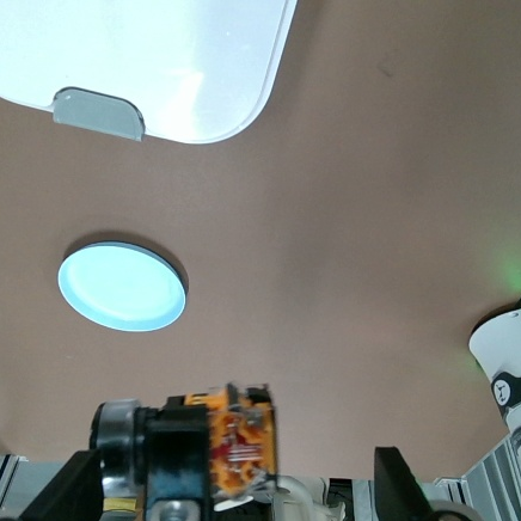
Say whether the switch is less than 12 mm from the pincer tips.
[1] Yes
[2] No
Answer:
2
